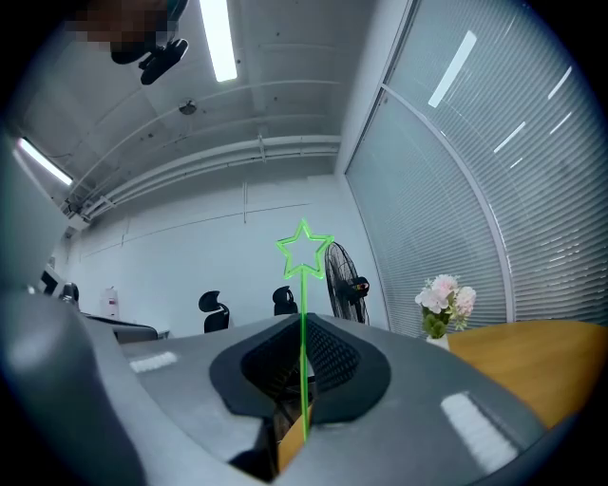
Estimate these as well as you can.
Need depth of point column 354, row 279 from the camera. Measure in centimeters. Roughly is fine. 104 centimeters
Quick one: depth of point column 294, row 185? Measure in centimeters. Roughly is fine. 196 centimeters
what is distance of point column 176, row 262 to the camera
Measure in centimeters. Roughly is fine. 153 centimeters
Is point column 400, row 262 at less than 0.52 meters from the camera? No
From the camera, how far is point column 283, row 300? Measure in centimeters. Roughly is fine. 121 centimeters
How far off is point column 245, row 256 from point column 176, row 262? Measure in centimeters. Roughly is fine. 102 centimeters
